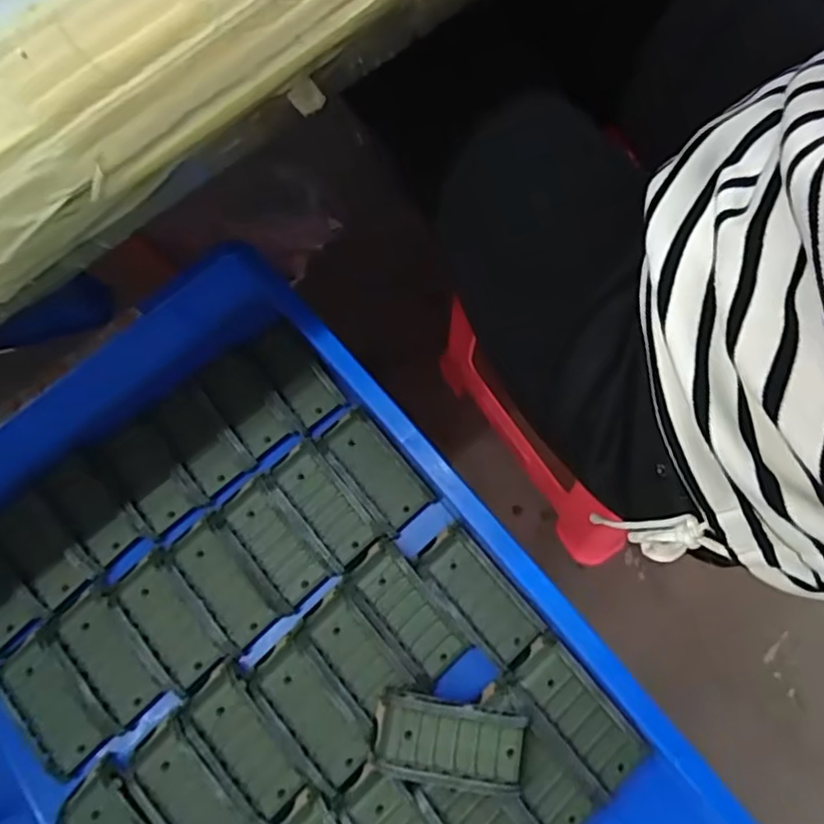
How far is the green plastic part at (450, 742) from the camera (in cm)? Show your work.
Opposite edges: (375, 730), (523, 752)
Actual size: about 9.6 cm
Size in the image = sqrt((523 - 375)^2 + (752 - 730)^2) = 150 px
Focal length: about 640 px
Depth = focal length * actual size / size in the image = 640 * 9.6 / 150 = 41.0 cm
